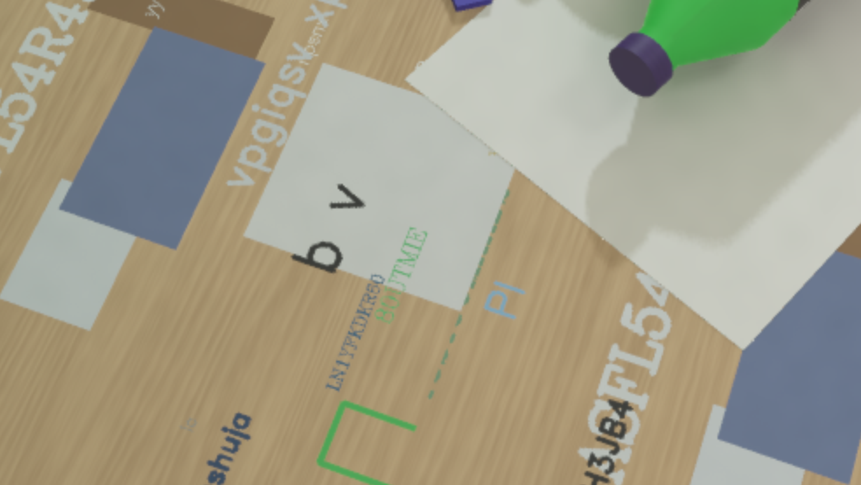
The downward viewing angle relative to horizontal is 62 deg.
